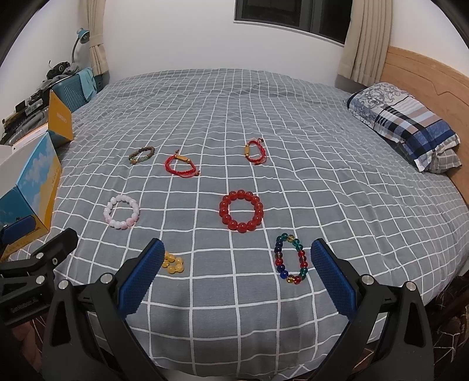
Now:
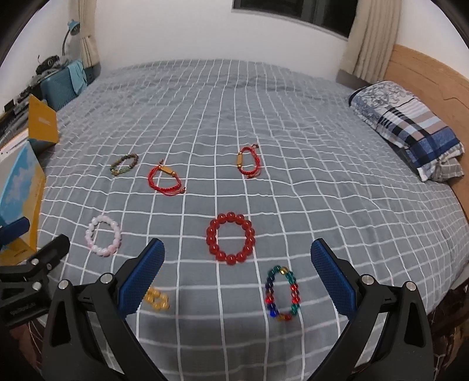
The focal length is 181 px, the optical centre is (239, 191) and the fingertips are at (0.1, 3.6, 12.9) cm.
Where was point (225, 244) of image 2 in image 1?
[237, 215]
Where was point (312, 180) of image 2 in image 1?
[312, 167]
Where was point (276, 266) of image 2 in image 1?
[283, 234]
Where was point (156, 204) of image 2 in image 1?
[173, 184]
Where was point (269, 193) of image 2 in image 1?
[274, 176]
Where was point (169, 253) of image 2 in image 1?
[185, 223]
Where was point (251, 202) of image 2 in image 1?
[259, 183]
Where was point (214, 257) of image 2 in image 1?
[227, 226]
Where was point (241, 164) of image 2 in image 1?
[248, 154]
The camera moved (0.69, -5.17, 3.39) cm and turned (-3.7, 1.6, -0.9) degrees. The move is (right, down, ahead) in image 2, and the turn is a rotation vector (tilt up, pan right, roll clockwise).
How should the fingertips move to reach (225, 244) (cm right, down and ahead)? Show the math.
Match in image 1: (237, 215)
Lens distortion: small
Without the rotation = (237, 215) rotated by (3.7, -1.6, 0.9) degrees = (232, 203)
Disparity in y = 203 − 244 = -41 px
Pixels from centre = 203 − 191 = 12 px
Depth = (focal length × move down − pixels from centre × move ahead) ÷ disparity = (181 × (-5.17) − 12 × 3.39) ÷ (-41) = (-935.77 − 40.68) ÷ (-41) = -976.45 ÷ (-41) = 23.8 cm
Right of the camera ≈ -1.8 cm
Down from the camera ≈ 7.2 cm
Offset = (right, down, depth) − fingertips = (-1.8, 7.2, 23.8) − (0.1, 3.6, 12.9) = (-1.9, 3.6, 10.9) cm
Between the fingers? no
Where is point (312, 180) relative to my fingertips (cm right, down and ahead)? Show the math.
Match in image 1: (312, 167)
Lens distortion: small
Without the rotation = (312, 167) rotated by (3.7, -1.6, 0.9) degrees = (307, 156)
Disparity in y = 156 − 180 = -24 px
Pixels from centre = 156 − 191 = -35 px
Depth = (focal length × move down − pixels from centre × move ahead) ÷ disparity = (181 × (-5.17) − (-35) × 3.39) ÷ (-24) = (-935.77 − (-118.65)) ÷ (-24) = -817.12 ÷ (-24) = 34.0 cm
Right of the camera ≈ 14.5 cm
Down from the camera ≈ -2.2 cm
Offset = (right, down, depth) − fingertips = (14.5, -2.2, 34.0) − (0.1, 3.6, 12.9) = (14.4, -5.8, 21.1) cm
Between the fingers? no
